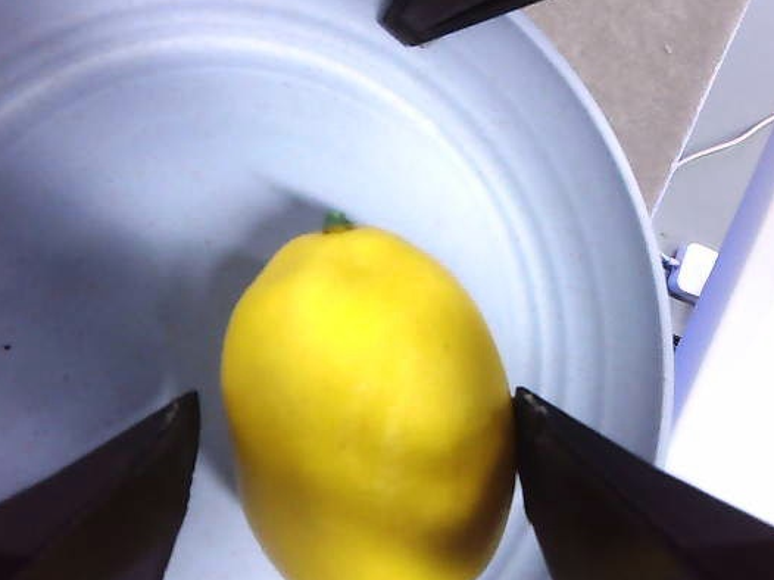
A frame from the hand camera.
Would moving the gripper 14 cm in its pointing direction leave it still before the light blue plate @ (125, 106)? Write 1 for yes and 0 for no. 0
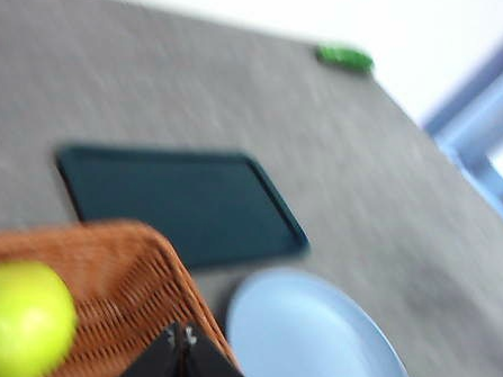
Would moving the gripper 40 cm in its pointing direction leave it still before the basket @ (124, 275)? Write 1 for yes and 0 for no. 0
